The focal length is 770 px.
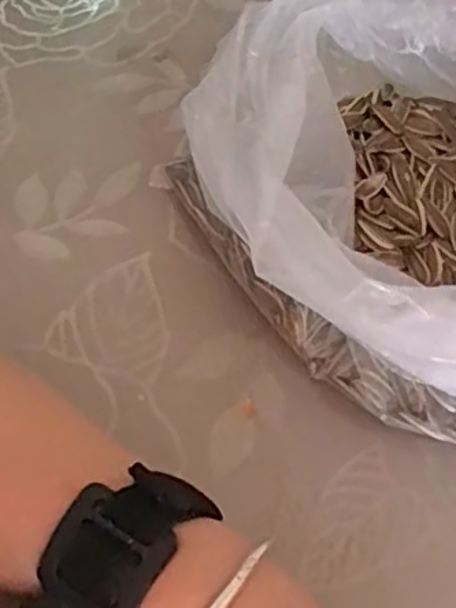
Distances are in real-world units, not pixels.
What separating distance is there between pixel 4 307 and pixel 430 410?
0.202 m

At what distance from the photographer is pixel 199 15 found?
48.6cm

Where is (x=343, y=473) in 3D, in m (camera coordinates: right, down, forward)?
(0.050, 0.071, 0.340)

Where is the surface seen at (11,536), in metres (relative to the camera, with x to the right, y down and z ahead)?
(-0.085, 0.090, 0.321)

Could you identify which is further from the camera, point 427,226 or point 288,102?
point 427,226

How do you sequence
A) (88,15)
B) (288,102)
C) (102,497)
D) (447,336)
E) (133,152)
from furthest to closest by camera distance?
(88,15), (133,152), (288,102), (447,336), (102,497)

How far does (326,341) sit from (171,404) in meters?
0.074

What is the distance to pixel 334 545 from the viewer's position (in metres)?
0.325

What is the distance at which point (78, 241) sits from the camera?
0.395 meters

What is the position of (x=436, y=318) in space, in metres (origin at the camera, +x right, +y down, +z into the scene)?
(0.077, 0.005, 0.284)

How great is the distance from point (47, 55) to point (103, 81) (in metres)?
0.045

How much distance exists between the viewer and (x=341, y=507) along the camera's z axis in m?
0.333

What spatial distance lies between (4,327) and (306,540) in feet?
0.541

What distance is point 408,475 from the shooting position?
1.121 feet

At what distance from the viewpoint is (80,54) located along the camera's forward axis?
46.7cm

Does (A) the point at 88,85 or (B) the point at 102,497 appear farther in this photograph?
(A) the point at 88,85

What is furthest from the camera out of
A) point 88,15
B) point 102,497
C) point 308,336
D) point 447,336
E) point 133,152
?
point 88,15

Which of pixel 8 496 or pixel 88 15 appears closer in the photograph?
pixel 8 496

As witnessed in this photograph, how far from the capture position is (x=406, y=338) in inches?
11.14

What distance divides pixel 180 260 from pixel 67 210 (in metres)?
0.066

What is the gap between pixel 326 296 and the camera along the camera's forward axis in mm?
287

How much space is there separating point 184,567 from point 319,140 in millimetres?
190

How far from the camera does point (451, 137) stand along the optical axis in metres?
0.396
